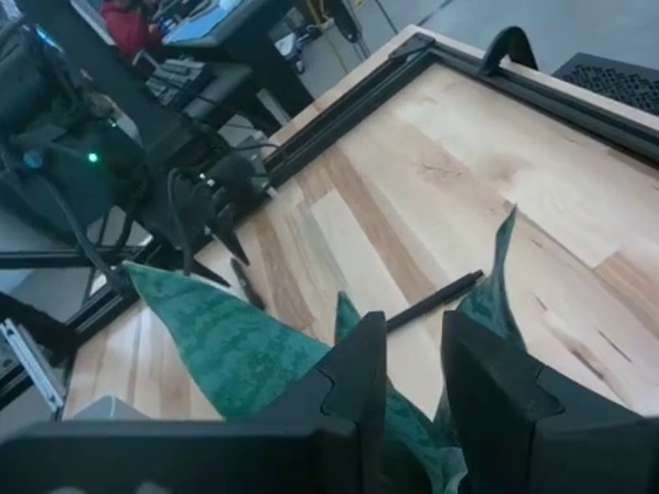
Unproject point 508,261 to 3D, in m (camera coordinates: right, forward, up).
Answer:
(0.153, 0.367, -0.012)

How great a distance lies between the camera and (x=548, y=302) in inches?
12.73

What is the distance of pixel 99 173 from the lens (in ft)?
1.206

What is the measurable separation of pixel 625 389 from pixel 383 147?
0.418 meters

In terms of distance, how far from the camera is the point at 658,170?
332mm

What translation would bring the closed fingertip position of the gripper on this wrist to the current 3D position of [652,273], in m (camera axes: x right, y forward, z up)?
(0.205, 0.181, 0.000)

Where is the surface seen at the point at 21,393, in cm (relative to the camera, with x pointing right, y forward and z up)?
(-50.7, 77.9, -24.2)

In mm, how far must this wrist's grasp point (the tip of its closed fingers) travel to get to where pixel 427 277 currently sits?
311

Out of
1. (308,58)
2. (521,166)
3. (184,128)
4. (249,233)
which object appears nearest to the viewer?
(521,166)

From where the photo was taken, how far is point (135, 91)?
58.9 centimetres

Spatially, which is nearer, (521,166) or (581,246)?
(581,246)

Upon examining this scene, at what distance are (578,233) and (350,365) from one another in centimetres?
33.4

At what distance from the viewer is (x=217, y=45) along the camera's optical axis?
1012 millimetres

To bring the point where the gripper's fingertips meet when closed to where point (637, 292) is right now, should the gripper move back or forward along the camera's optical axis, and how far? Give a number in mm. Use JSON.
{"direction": "forward", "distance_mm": 180}

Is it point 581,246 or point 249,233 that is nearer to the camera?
point 581,246

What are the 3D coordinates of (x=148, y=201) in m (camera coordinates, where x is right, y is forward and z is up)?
(-0.170, 0.441, 0.044)

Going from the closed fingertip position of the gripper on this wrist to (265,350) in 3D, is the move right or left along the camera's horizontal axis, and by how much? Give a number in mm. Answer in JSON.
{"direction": "left", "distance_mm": 45}

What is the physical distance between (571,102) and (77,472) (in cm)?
48.5

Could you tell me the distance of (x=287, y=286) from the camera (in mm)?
531

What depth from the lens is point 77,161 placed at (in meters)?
0.359

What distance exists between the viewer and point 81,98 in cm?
39.1

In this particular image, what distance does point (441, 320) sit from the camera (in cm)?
37.3

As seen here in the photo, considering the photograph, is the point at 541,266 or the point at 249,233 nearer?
the point at 541,266

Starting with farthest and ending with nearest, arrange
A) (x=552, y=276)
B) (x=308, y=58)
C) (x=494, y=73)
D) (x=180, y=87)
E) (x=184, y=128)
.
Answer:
(x=308, y=58) → (x=180, y=87) → (x=184, y=128) → (x=494, y=73) → (x=552, y=276)

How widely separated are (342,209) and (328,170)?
10.0 cm

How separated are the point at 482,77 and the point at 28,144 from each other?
18.71 inches

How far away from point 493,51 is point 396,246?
0.272 meters
